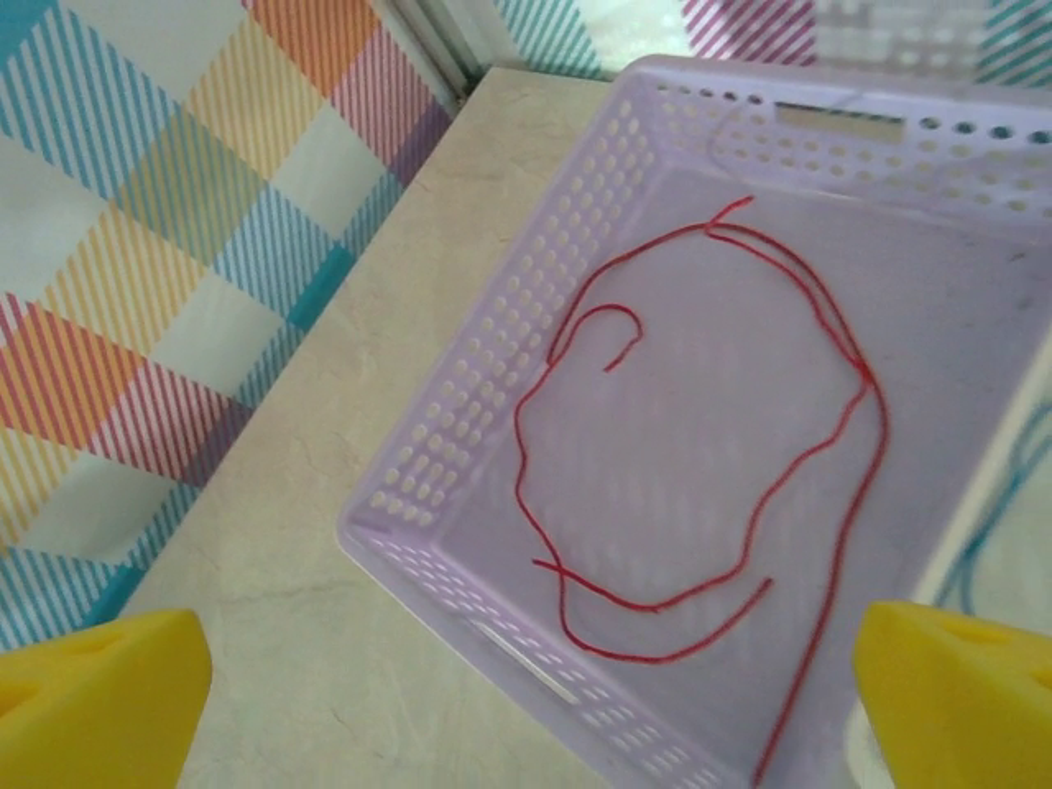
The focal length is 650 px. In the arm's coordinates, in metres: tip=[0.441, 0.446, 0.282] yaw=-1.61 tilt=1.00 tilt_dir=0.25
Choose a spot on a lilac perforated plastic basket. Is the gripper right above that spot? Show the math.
Lilac perforated plastic basket: at (911, 188)
Going straight down, the gripper lands at: (753, 702)
Gap right in the picture ≈ 0.129 m
Gap up in the picture ≈ 0.249 m
Picture right, in the arm's axes = (cos(yaw), sin(yaw)) = (cos(-1.61), sin(-1.61)) = (-0.039, -0.999)
Picture up, in the arm's axes = (-sin(yaw), cos(yaw)) = (0.999, -0.039)
Move = gap right × picture right + gap up × picture up = 0.129 × (-0.039, -0.999) + 0.249 × (0.999, -0.039) = (0.244, -0.139) m
Goal = tip + move = (0.441, 0.446) + (0.244, -0.139) = (0.685, 0.307) m
Length of the move = √(0.244² + (-0.139)²) = 0.281 m
Lined up (within 0.02 m)? 0.281 ≥ 0.02, so no
